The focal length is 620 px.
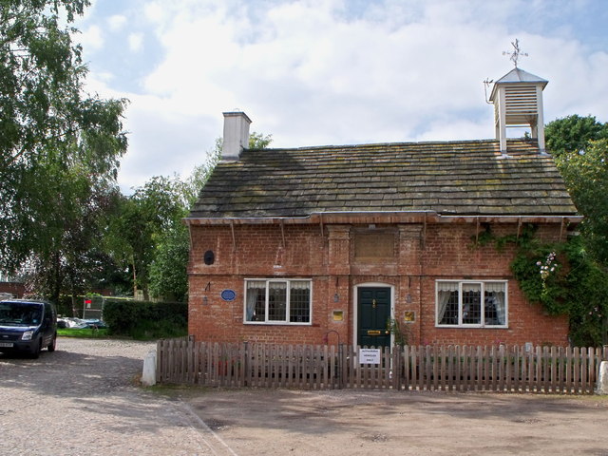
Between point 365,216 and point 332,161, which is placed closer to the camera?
point 365,216

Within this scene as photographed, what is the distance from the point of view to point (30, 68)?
2092 centimetres

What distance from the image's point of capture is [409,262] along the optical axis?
53.5 ft

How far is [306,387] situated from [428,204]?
5.90m

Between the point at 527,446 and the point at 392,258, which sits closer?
the point at 527,446

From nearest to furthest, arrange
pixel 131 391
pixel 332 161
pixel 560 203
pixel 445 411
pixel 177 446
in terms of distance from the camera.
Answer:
pixel 177 446 < pixel 445 411 < pixel 131 391 < pixel 560 203 < pixel 332 161

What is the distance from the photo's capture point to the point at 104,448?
8367mm

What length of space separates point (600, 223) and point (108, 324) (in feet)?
78.6

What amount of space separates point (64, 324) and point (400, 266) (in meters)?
28.4

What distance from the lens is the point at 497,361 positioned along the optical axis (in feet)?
45.0

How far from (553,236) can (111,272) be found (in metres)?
38.3

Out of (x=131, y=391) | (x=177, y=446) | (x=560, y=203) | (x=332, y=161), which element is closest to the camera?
(x=177, y=446)

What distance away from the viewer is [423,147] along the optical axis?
19.9 metres

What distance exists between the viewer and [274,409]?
11.5 m

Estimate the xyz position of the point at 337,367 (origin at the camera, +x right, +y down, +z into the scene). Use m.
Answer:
(0.76, 3.13, 13.91)

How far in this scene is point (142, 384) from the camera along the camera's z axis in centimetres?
1434

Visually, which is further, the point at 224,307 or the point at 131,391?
the point at 224,307

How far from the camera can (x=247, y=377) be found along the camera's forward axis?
14133 mm

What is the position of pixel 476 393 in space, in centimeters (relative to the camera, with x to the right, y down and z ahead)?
(375, 360, 1345)

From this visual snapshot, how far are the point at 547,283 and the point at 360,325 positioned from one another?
4.86 m

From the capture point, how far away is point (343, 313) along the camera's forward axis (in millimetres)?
16453

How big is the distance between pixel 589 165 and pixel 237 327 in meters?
18.0

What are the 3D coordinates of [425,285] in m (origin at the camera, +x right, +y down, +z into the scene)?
(3.20, 1.52, 16.33)
